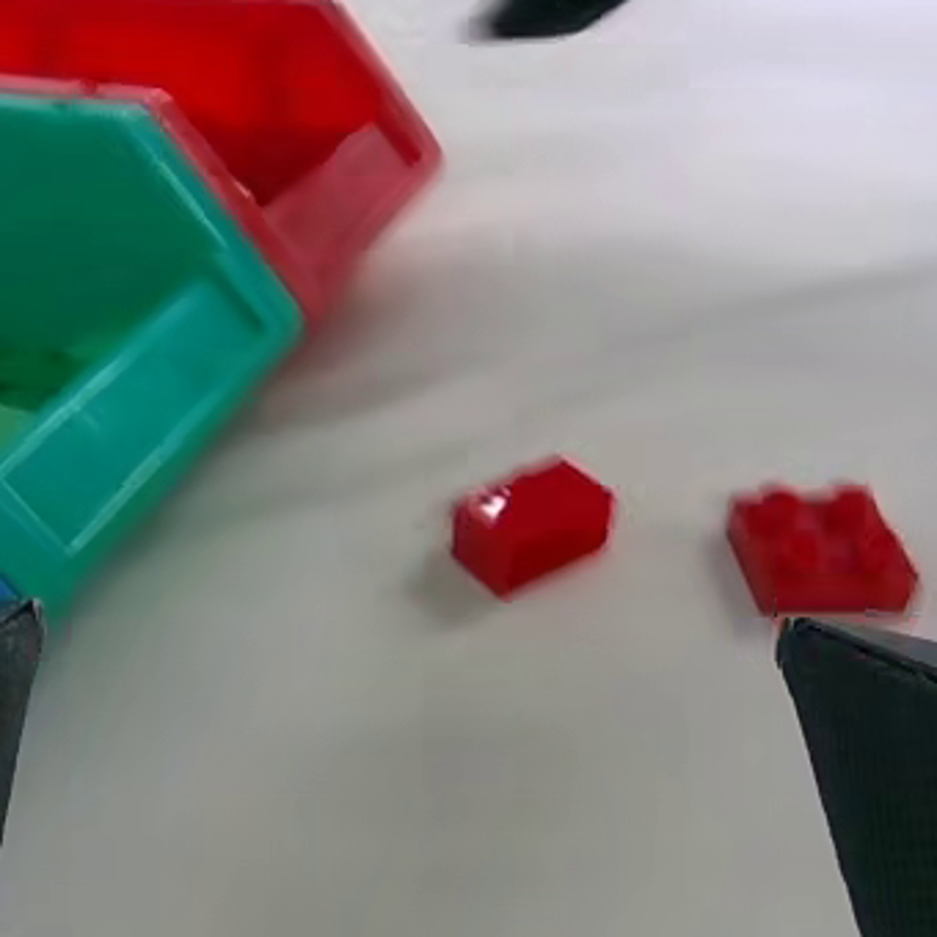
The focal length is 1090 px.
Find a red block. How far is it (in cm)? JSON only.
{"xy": [541, 519], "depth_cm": 23.5}
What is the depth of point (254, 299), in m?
0.252
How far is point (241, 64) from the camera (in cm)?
33.8
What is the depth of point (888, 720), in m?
0.083
